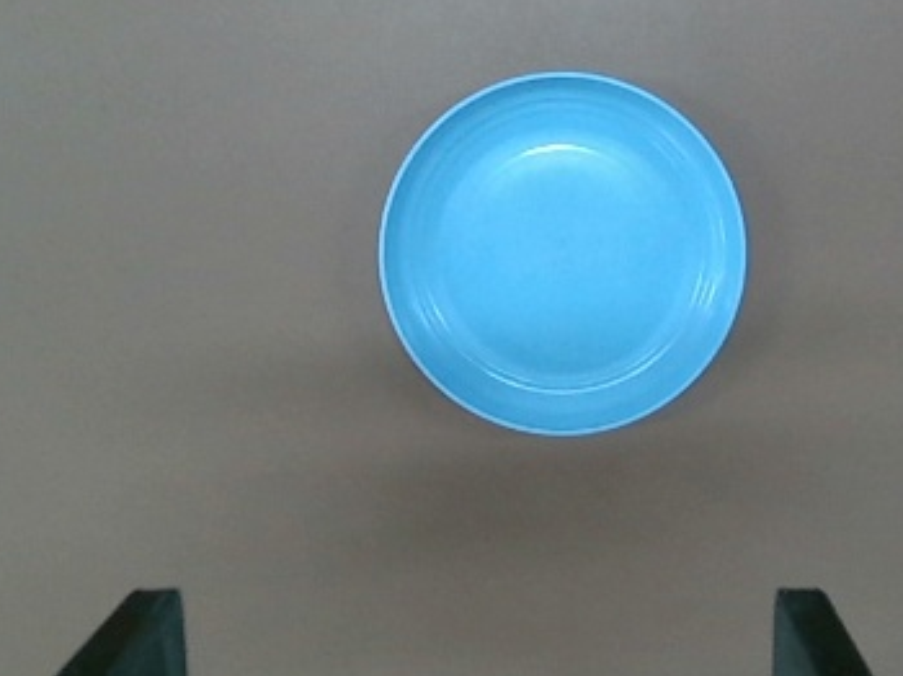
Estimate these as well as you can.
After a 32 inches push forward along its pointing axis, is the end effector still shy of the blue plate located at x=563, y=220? no
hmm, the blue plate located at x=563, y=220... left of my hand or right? right
